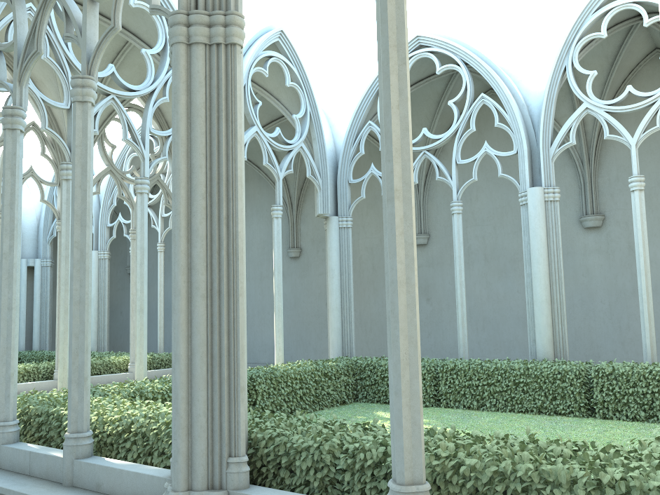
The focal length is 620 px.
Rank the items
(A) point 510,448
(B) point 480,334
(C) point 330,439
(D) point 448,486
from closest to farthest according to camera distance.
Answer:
(D) point 448,486
(A) point 510,448
(C) point 330,439
(B) point 480,334

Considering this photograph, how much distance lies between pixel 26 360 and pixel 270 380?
12.8 m

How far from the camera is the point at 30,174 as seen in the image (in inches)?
522

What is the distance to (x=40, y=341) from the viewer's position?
2112cm

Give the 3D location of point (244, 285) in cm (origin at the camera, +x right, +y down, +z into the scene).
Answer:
(-67, 29, 482)

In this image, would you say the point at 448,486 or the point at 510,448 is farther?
the point at 510,448

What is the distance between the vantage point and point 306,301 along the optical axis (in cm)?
1999

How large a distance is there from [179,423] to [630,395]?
26.0 ft

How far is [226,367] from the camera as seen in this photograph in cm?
440

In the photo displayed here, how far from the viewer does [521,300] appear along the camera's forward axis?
16.0 m

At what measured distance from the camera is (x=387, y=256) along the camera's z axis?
3.75m

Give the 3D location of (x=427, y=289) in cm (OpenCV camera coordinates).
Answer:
(273, 118, 1753)

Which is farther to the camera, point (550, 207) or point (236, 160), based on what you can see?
point (550, 207)

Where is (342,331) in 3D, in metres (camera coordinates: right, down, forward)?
(0.29, 1.88, 13.92)

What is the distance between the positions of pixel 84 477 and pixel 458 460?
10.7ft

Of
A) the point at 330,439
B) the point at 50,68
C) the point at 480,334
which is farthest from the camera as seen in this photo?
the point at 480,334

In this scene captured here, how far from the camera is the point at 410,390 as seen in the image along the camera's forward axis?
3.59 m

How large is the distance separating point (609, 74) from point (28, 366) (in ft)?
47.1

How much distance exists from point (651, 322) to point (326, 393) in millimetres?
5750

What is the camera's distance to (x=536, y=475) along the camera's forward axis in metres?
3.50

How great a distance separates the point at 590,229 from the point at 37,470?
1330 centimetres

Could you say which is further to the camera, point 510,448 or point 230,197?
point 230,197

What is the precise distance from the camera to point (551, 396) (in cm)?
1021
